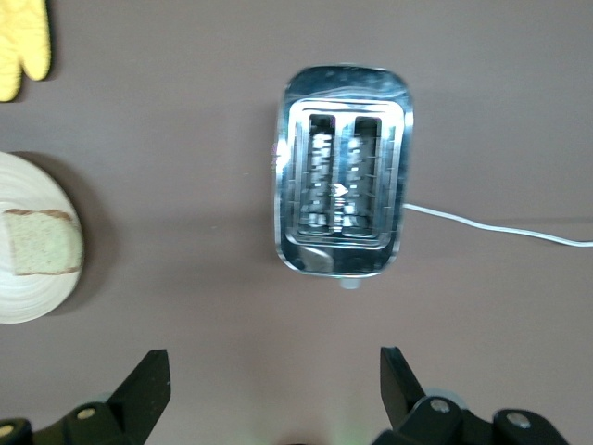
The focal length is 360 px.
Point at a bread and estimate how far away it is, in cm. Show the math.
Pixel: (46, 238)
Edge pixels: (43, 210), (43, 273)
Apparent span = 273 - 210 = 63 px
Real span: about 11.0 cm
Depth = focal length * real span / apparent span = 360 * 11.0 / 63 = 62.9 cm
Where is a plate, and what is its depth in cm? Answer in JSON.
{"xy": [28, 189], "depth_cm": 60.8}
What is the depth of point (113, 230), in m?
0.635
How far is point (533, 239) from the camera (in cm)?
59.4
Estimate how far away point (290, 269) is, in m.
0.629
